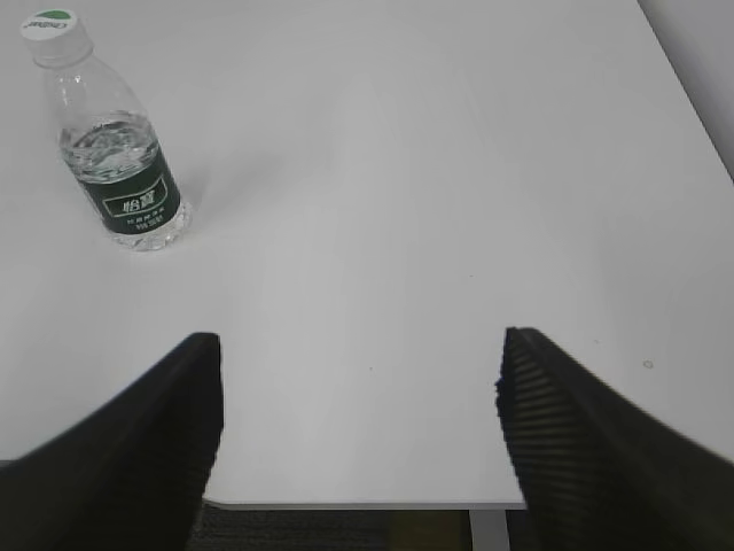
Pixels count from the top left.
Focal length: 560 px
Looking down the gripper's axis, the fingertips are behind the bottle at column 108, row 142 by 25.8 centimetres.
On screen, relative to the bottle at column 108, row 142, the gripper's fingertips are lower.
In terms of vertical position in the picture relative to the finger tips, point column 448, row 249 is further up.
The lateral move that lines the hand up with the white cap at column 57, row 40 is 16.1 centimetres left.
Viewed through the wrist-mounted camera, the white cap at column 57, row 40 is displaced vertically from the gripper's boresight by 5.2 centimetres up.
